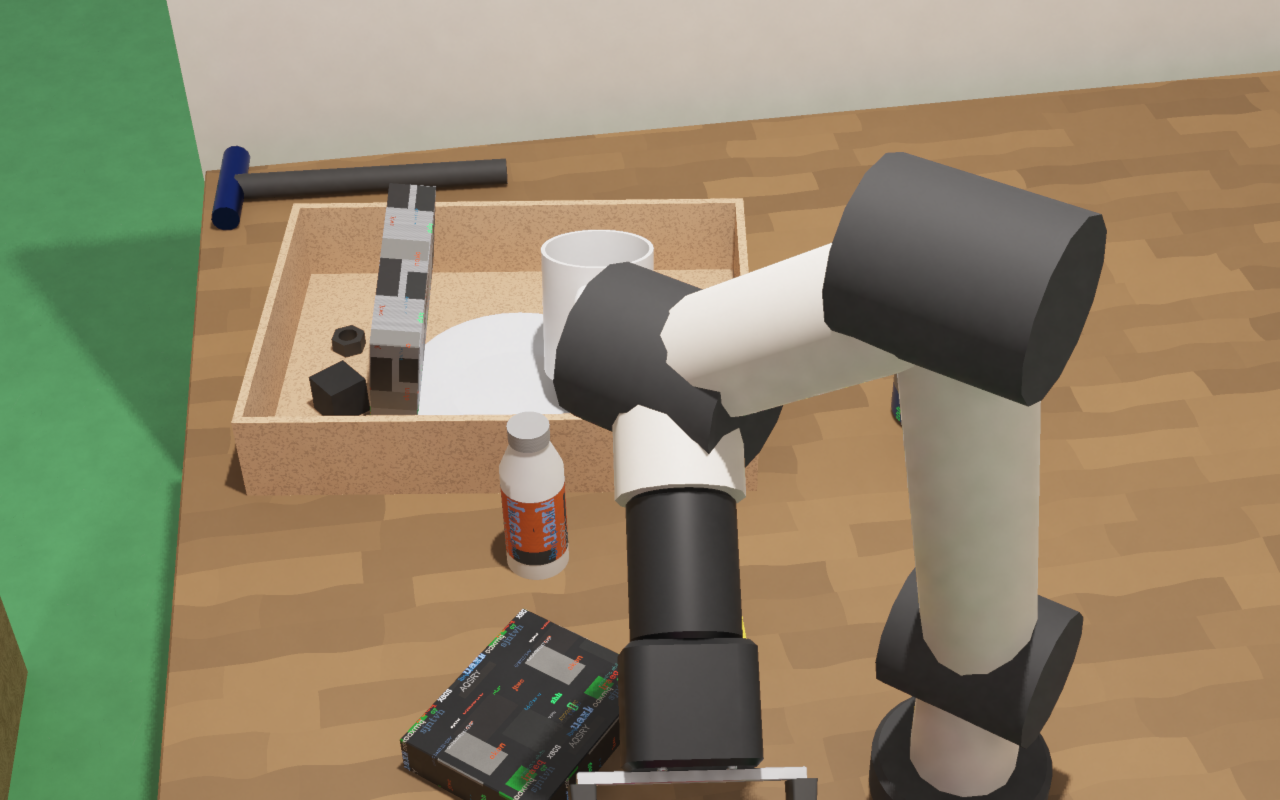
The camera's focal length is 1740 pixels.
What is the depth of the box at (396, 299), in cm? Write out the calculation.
True size ≈ 4.1 cm
Edges: (375, 298), (428, 303)
Apparent size = √((428 − 375)² + (303 − 298)²) = 53 px
Distance from the camera = focal length × true size ÷ apparent size = 1740 × 4.1 ÷ 53 = 134.6 cm
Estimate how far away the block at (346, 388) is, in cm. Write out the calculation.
True size ≈ 4.5 cm
Edges: (312, 394), (366, 385)
Apparent size = √((366 − 312)² + (394 − 385)²) = 55 px
Distance from the camera = focal length × true size ÷ apparent size = 1740 × 4.5 ÷ 55 = 142.4 cm
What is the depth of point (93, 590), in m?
2.256
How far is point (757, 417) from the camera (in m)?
0.905
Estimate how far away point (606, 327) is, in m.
0.883
